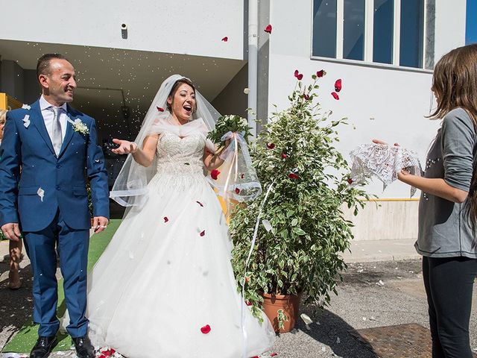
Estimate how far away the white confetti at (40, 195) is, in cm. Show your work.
Edges: (37, 189), (43, 200)
Actual size ≈ 8.1 cm
Apparent size = √((43 - 37)² + (200 - 189)²) = 13 px
Focal length ≈ 350 px
Distance = focal length · actual size / apparent size = 350 · 8.1 / 13 = 218.1 cm
